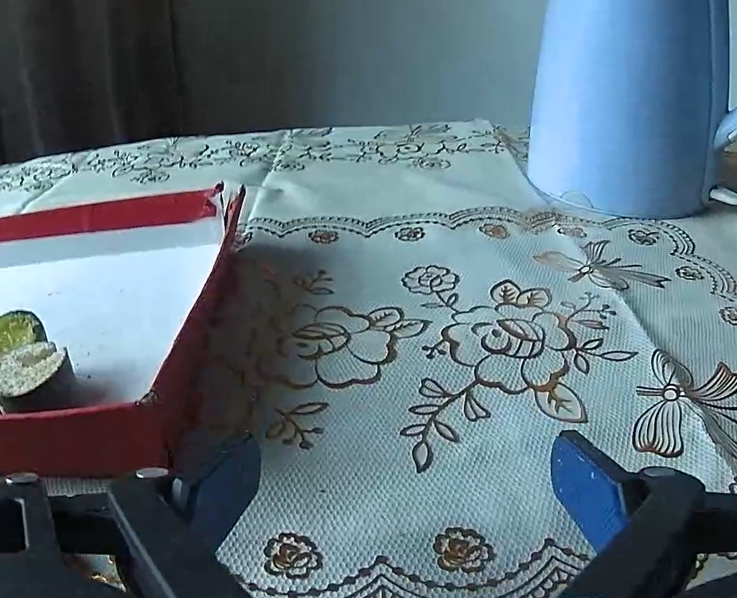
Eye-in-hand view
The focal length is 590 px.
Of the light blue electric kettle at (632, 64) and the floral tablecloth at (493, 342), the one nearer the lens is the floral tablecloth.
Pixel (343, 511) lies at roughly 18.5 cm from the camera.
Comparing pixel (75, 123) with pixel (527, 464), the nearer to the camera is pixel (527, 464).
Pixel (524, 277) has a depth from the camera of 31.3 cm.
